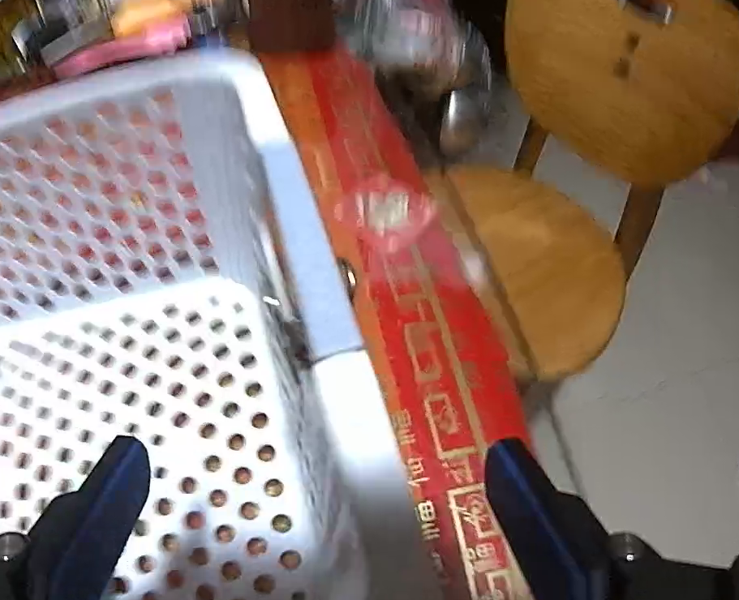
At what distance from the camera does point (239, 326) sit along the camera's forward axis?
235mm

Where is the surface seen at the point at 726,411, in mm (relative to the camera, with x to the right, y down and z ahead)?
(946, 281, 1041)

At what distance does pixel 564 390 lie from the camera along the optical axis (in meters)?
1.083

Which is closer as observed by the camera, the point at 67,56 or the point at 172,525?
the point at 172,525

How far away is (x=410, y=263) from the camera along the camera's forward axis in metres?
0.280

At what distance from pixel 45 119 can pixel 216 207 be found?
8.7 cm

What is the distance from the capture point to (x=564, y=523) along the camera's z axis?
81mm

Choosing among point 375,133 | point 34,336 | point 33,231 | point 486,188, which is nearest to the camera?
point 33,231

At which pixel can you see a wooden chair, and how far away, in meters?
[606, 92], 0.683 meters

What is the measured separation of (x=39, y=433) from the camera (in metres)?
0.190

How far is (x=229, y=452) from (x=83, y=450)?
2.69 inches

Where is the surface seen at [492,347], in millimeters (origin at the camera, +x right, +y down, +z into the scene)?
(63, 24, 249)

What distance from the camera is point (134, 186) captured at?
19.8cm

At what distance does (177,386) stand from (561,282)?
2.261ft

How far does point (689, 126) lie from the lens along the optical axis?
58.0cm

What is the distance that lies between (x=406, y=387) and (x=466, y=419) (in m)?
0.032

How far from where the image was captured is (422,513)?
19.6cm

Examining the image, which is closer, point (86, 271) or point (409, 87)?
point (86, 271)
